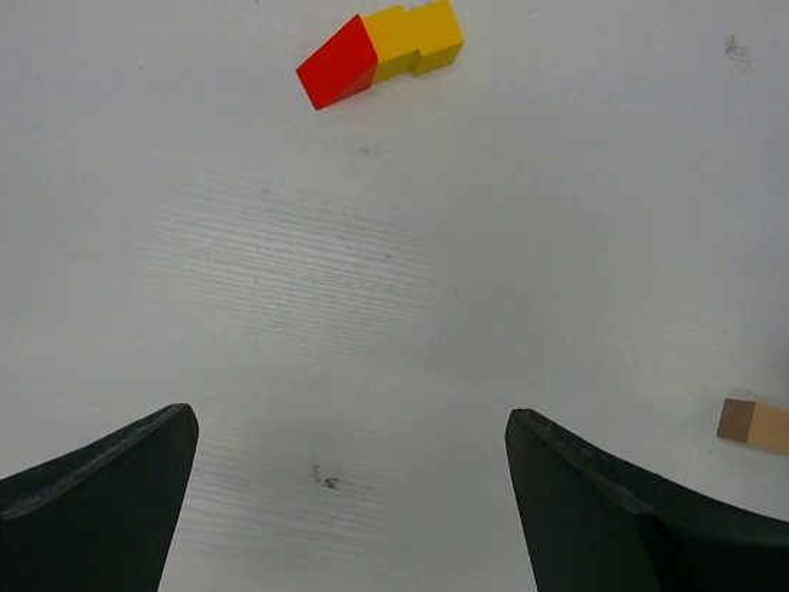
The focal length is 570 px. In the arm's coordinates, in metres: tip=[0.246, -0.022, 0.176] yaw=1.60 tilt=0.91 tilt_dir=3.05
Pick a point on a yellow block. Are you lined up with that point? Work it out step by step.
Yellow block: pixel (388, 28)
Going straight down, the gripper lands at: (317, 390)
Gap right in the picture ≈ 0.034 m
Gap up in the picture ≈ 0.188 m
Picture right, in the arm's axes = (cos(yaw), sin(yaw)) = (cos(1.60), sin(1.60)) = (-0.029, 1.000)
Picture up, in the arm's axes = (-sin(yaw), cos(yaw)) = (-1.000, -0.029)
Move = gap right * picture right + gap up * picture up = 0.034 * (-0.029, 1.000) + 0.188 * (-1.000, -0.029) = (-0.189, 0.029) m
Target = tip + move = (0.246, -0.022) + (-0.189, 0.029) = (0.057, 0.007) m
Distance to move = sqrt((-0.189)^2 + 0.029^2) = 0.191 m
Lined up (within 0.02 m)? 0.191 >= 0.02, so no
